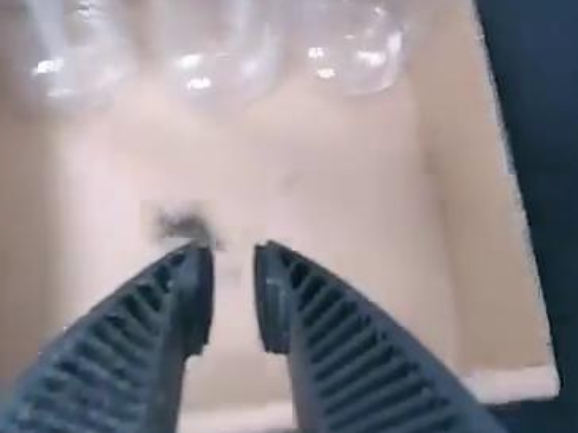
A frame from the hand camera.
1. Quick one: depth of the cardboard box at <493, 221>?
202 mm
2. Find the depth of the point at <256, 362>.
220 mm
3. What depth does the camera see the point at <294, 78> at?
240 mm
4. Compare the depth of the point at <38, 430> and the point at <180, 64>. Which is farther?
the point at <180, 64>
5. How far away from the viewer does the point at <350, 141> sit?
237 mm
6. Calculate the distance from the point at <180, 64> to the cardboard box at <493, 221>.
111 mm
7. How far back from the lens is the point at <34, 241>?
221 mm
